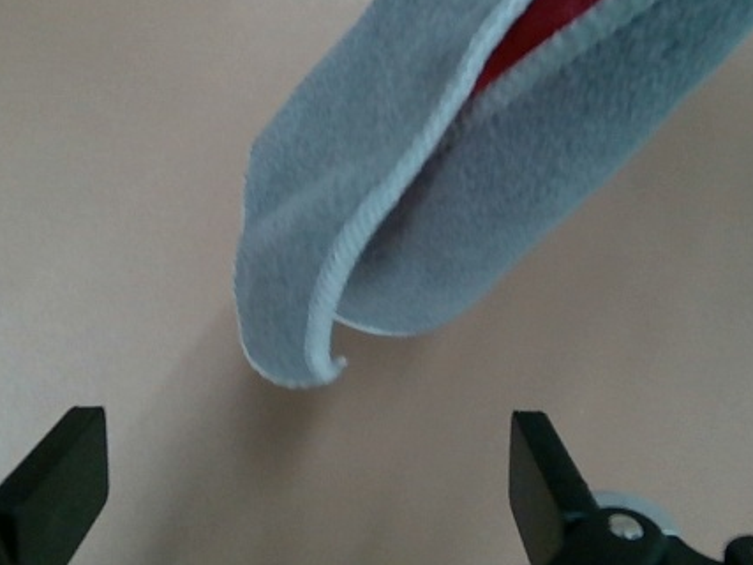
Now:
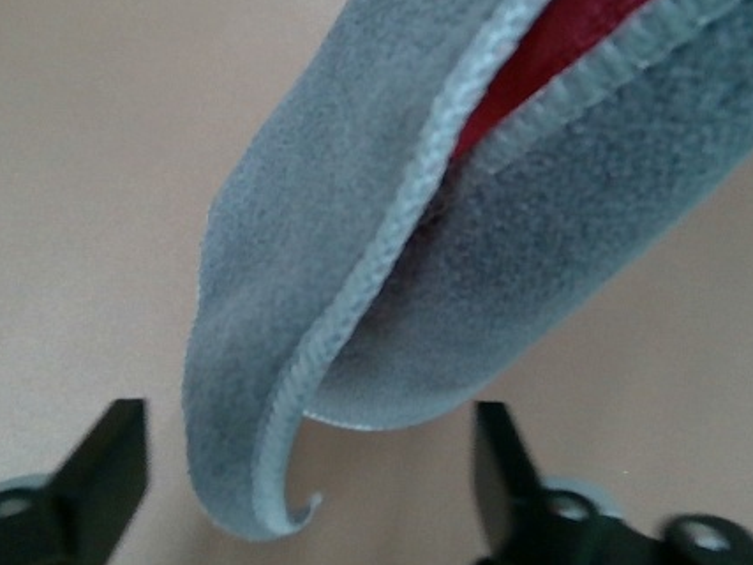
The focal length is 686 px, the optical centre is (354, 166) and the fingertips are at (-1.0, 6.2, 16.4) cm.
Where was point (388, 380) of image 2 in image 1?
[406, 277]
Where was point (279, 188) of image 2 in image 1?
[324, 124]
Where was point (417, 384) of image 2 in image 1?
[428, 280]
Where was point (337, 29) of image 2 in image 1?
out of view
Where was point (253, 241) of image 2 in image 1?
[297, 167]
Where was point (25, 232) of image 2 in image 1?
[48, 178]
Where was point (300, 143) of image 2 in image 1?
[345, 88]
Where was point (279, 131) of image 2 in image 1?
[325, 79]
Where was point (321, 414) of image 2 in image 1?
[344, 314]
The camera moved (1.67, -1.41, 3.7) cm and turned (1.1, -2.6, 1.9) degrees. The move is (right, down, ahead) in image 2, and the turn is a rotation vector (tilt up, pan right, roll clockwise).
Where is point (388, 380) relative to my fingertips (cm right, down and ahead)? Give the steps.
In image 1: (406, 277)
Lens distortion: small
With the camera's turn undone = (406, 277) rotated by (-1.1, 2.6, -1.9) degrees = (442, 289)
Shift in y = 289 − 380 = -91 px
Pixels from centre = 289 − 166 = 123 px
Depth = (focal length × move down − pixels from centre × move ahead) / shift = (686 × (-1.41) − 123 × 3.7) / (-91) = (-967.26 − 455.1) / (-91) = -1422.36 / (-91) = 15.6 cm
Right of the camera = (x − centre x) × depth / focal length = (388 − 354) × 15.6 / 686 = 0.8 cm
Down from the camera = (y − centre y) × depth / focal length = (380 − 166) × 15.6 / 686 = 4.9 cm
Offset = (right, down, depth) − fingertips = (0.8, 4.9, 15.6) − (-1.0, 6.2, 16.4) = (1.8, -1.3, -0.8) cm
If I closed now, would that point be between the fingertips? maybe
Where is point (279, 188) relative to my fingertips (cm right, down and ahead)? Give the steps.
In image 1: (324, 124)
Lens distortion: small
With the camera's turn undone = (324, 124) rotated by (-1.1, 2.6, -1.9) degrees = (354, 138)
Shift in x = 354 − 279 = 75 px
Pixels from centre = 354 − 354 = 0 px
Depth = (focal length × move right − pixels from centre × move ahead) / shift = (686 × 1.67 − 0 × 3.7) / 75 = (1145.62 − 0) / 75 = 1145.62 / 75 = 15.3 cm
Right of the camera = (x − centre x) × depth / focal length = (279 − 354) × 15.3 / 686 = -1.7 cm
Down from the camera = (y − centre y) × depth / focal length = (188 − 166) × 15.3 / 686 = 0.5 cm
Offset = (right, down, depth) − fingertips = (-1.7, 0.5, 15.3) − (-1.0, 6.2, 16.4) = (-0.7, -5.7, -1.1) cm
If I closed now, would that point be between the fingertips? no
